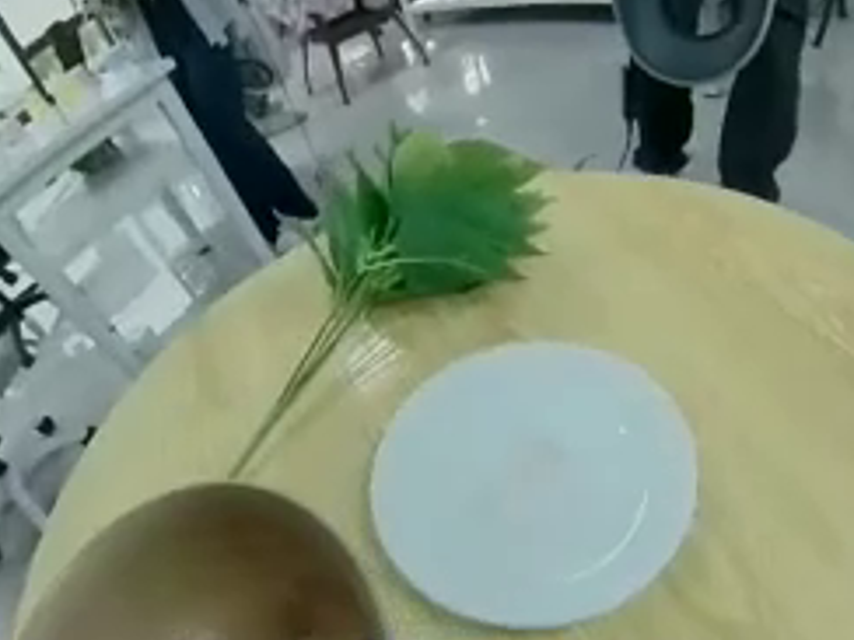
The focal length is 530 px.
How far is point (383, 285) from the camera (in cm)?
33.1
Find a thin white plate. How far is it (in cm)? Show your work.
Location: (540, 470)
Edge pixels: (372, 486), (694, 486)
Apparent span = 694 - 372 = 322 px
Physical span ≈ 14.9 cm
Depth = focal length * physical span / apparent span = 530 * 14.9 / 322 = 24.5 cm
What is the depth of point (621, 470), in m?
0.222
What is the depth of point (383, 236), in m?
0.322
